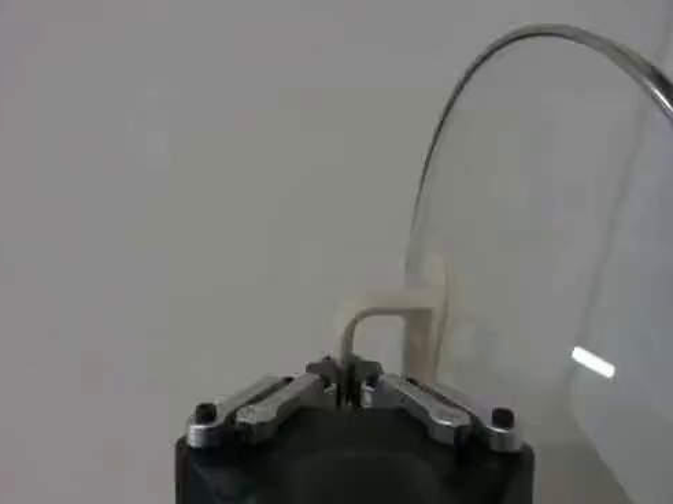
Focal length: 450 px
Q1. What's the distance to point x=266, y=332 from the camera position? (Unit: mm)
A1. 650 mm.

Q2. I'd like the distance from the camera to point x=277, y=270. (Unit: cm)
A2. 63.5 cm.

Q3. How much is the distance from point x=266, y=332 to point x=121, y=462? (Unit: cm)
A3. 30.7 cm.

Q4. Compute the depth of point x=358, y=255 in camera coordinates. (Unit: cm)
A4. 62.0 cm.

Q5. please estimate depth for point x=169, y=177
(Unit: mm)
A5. 597 mm.

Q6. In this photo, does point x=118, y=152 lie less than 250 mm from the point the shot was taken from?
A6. No.

